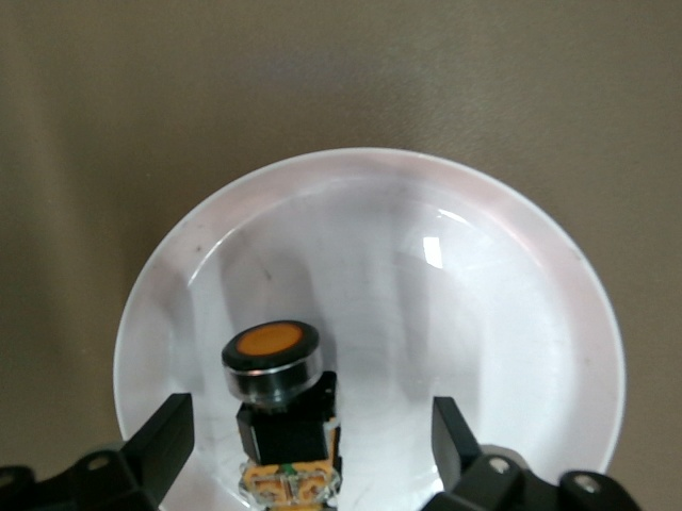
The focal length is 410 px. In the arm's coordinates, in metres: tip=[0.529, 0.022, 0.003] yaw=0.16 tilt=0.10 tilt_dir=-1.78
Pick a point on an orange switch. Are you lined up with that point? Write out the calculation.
Orange switch: at (278, 410)
Where the gripper would land: (316, 407)
Gap right in the picture ≈ -0.010 m
Gap up in the picture ≈ 0.014 m
Picture right, in the arm's axes = (cos(yaw), sin(yaw)) = (cos(0.16), sin(0.16)) = (0.987, 0.159)
Picture up, in the arm's axes = (-sin(yaw), cos(yaw)) = (-0.159, 0.987)
Move = gap right × picture right + gap up × picture up = -0.010 × (0.987, 0.159) + 0.014 × (-0.159, 0.987) = (-0.012, 0.012) m
Goal = tip + move = (0.529, 0.022) + (-0.012, 0.012) = (0.517, 0.034) m
Distance to move = √((-0.012)² + 0.012²) = 0.017 m
Lined up (within 0.02 m)? 0.017 < 0.02, so yes
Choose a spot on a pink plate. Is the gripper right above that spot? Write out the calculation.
Pink plate: at (480, 276)
Where the gripper would land: (316, 407)
Gap right in the picture ≈ 0.061 m
Gap up in the picture ≈ 0.054 m
Picture right, in the arm's axes = (cos(yaw), sin(yaw)) = (cos(0.16), sin(0.16)) = (0.987, 0.159)
Picture up, in the arm's axes = (-sin(yaw), cos(yaw)) = (-0.159, 0.987)
Move = gap right × picture right + gap up × picture up = 0.061 × (0.987, 0.159) + 0.054 × (-0.159, 0.987) = (0.052, 0.063) m
Goal = tip + move = (0.529, 0.022) + (0.052, 0.063) = (0.581, 0.085) m
Distance to move = √(0.052² + 0.063²) = 0.082 m
Lined up (within 0.02 m)? 0.082 ≥ 0.02, so no
